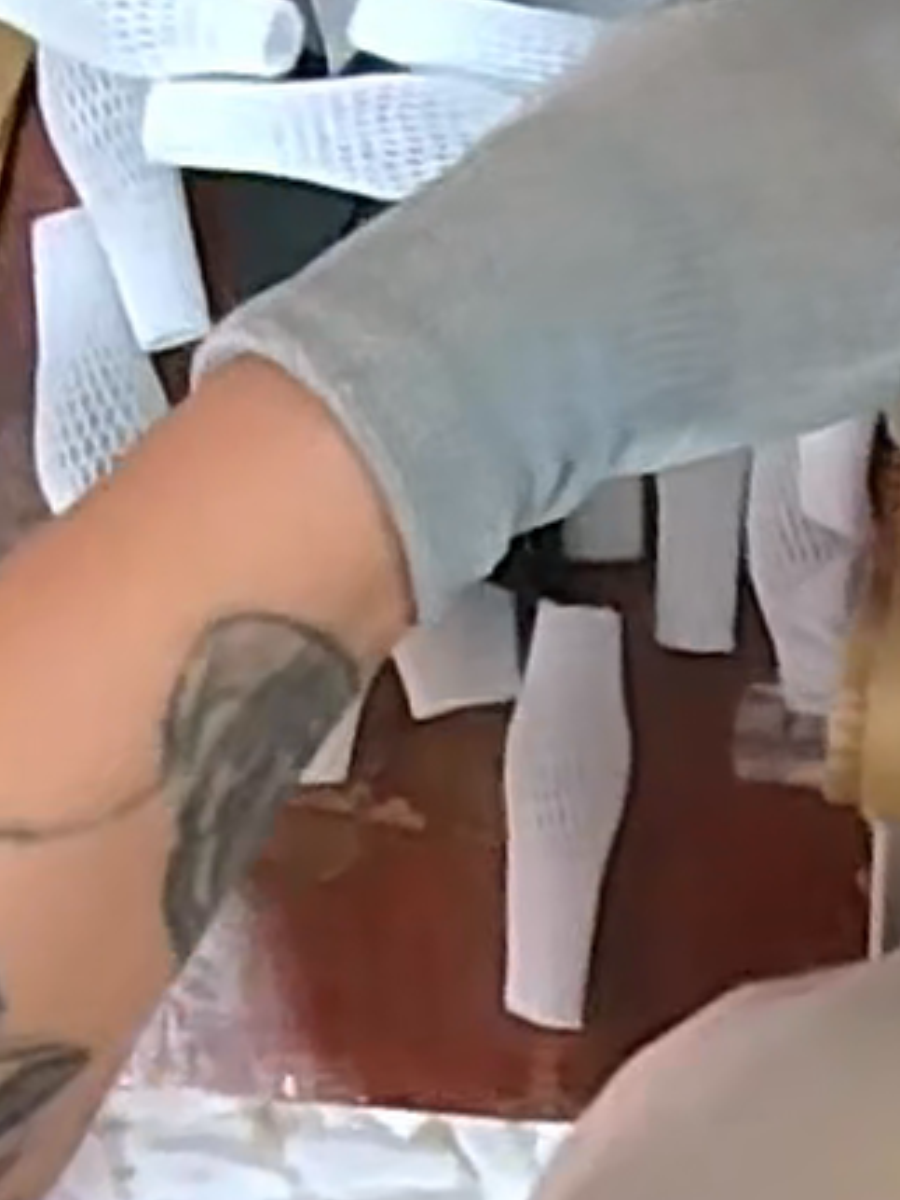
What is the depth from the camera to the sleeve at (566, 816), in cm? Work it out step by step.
Opposite edges: (586, 605), (543, 1031)
Real span parallel to the image plane ≈ 8.7 cm
Apparent span = √((586 − 543)² + (1031 − 605)²) = 428 px
Focal length ≈ 2140 px
Distance = focal length × real span / apparent span = 2140 × 8.7 / 428 = 43.5 cm
